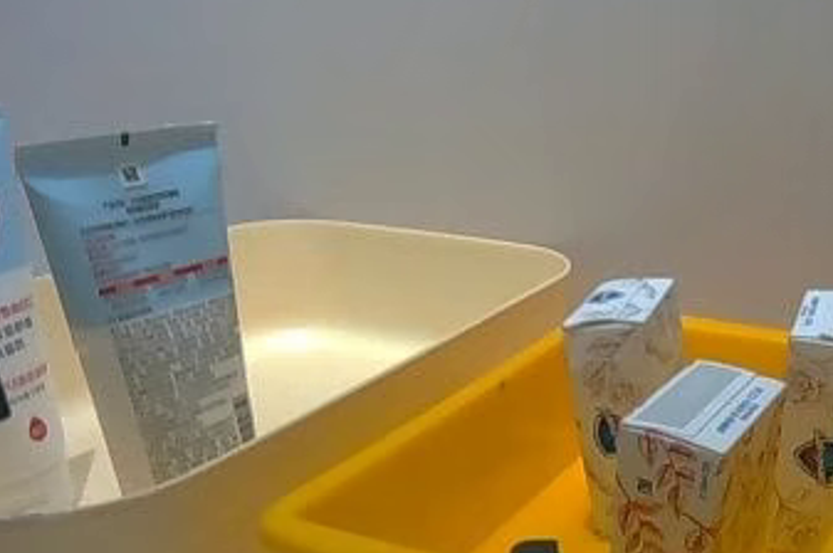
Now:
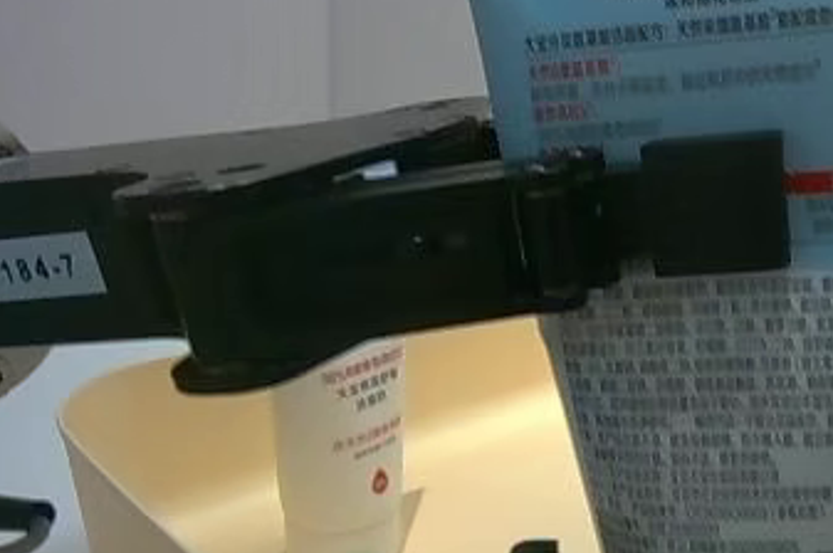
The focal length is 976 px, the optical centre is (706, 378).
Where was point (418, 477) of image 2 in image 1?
[86, 442]
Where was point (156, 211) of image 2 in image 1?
out of view
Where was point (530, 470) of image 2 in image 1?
hidden
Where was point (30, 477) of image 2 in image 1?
out of view
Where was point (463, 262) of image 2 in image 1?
moved
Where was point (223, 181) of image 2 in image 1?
out of view
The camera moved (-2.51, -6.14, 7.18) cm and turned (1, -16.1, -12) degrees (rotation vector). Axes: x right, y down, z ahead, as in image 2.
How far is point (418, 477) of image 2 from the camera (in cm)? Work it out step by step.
In image 1: (86, 442)
Lens distortion: small
Corrected for the turn = (86, 442) rotated by (-1, 16.1, 12) degrees = (417, 362)
Disparity in y = 362 − 477 = -115 px
Pixels from centre = 362 − 378 = -16 px
Depth = (focal length × move down − pixels from centre × move ahead) ÷ disparity = (976 × (-6.14) − (-16) × 7.18) ÷ (-115) = (-5992.64 − (-114.88)) ÷ (-115) = -5877.76 ÷ (-115) = 51.1 cm
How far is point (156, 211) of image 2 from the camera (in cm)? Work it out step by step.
In image 1: out of view, so can't triangulate
Depth by eye ≈ 10.7 cm
